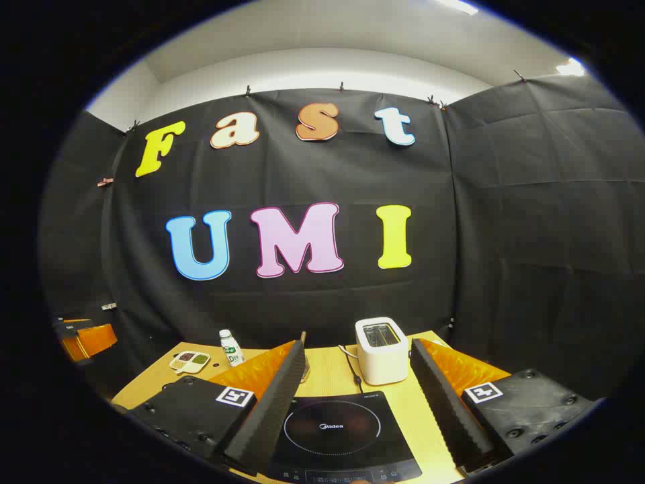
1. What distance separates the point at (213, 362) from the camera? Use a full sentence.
The estimated depth of the point at (213, 362) from the camera is 64.9 cm.
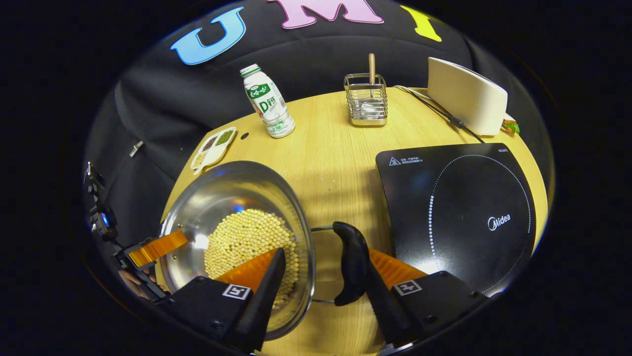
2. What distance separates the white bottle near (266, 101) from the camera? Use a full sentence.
The estimated depth of the white bottle near (266, 101) from the camera is 26.1 cm.
